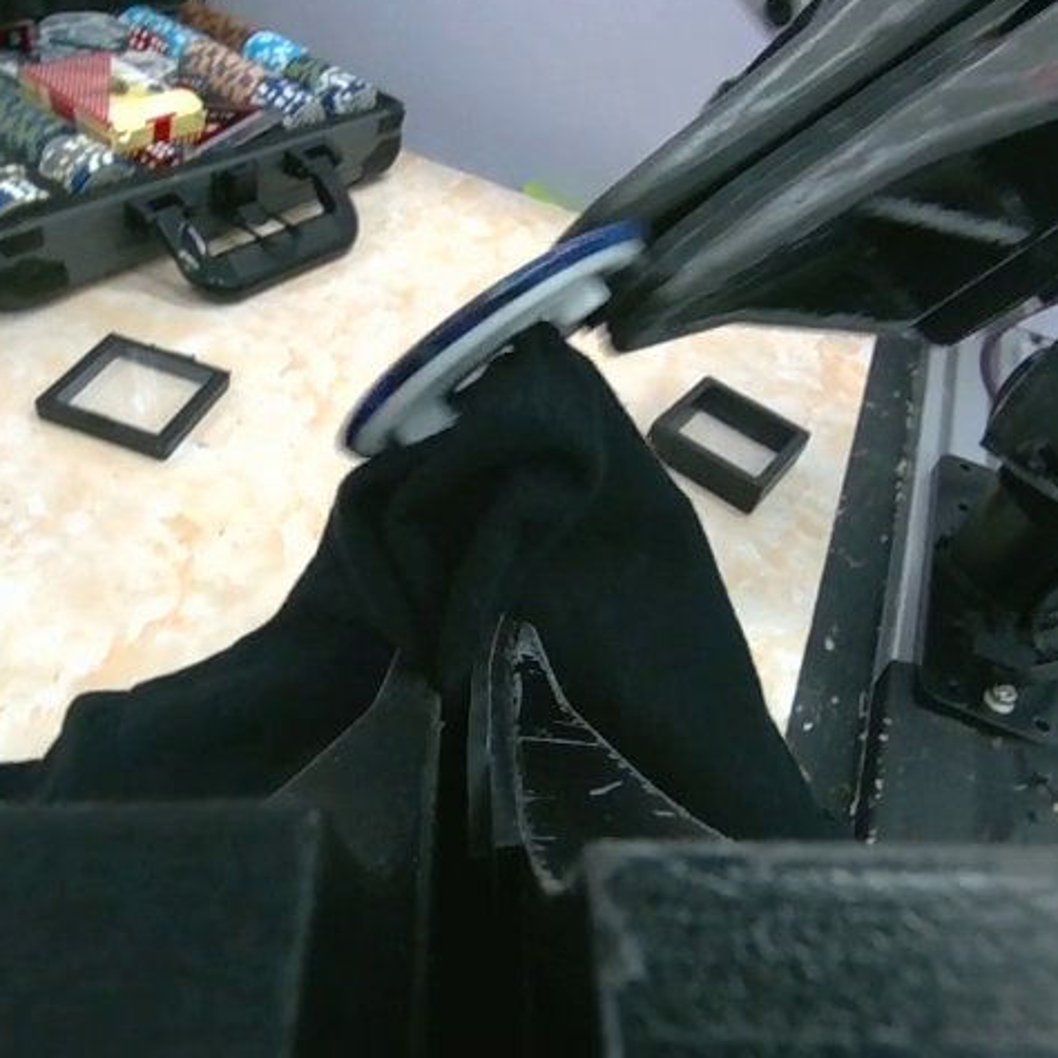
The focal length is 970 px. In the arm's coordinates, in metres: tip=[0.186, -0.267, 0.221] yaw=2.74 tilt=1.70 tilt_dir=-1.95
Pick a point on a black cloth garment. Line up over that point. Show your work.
Black cloth garment: pixel (521, 521)
Going straight down, the gripper lands at: (475, 647)
Error right in the image ≈ 0.002 m
Error up in the image ≈ -0.007 m, after correcting for the viewing angle (in raw pixels, the point is above the landing spot)
Image right, in the arm's axes = (cos(yaw), sin(yaw)) = (cos(2.74), sin(2.74)) = (-0.920, 0.391)
Image up, in the arm's axes = (-sin(yaw), cos(yaw)) = (-0.391, -0.920)
Move = error right · image right + error up · image up = 0.002 · (-0.920, 0.391) + (-0.007) · (-0.391, -0.920) = (0.001, 0.007) m
Goal = tip + move = (0.186, -0.267) + (0.001, 0.007) = (0.187, -0.260) m
Distance to move = √(0.001² + 0.007²) = 0.007 m
Lined up already (within 0.02 m)? 0.007 < 0.02, so yes
